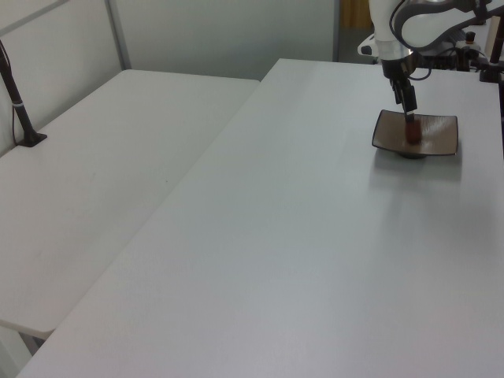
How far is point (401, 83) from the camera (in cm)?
113.6
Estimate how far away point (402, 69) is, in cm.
111.3
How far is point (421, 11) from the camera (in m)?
0.919
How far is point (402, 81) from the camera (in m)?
1.133
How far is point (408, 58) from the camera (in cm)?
110.4
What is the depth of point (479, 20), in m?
0.892
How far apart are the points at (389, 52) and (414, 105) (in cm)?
14.3
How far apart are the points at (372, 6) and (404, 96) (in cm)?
21.8
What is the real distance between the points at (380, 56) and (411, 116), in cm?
17.1
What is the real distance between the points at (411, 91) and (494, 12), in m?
0.268
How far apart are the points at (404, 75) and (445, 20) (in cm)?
22.3
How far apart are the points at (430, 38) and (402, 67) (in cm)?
17.4
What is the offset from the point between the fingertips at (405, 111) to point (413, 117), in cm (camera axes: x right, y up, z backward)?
0.2, -2.4, 5.3
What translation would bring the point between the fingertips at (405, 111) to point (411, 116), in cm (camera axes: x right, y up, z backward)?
-0.2, -2.2, 5.4
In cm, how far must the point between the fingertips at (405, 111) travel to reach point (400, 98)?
7.8
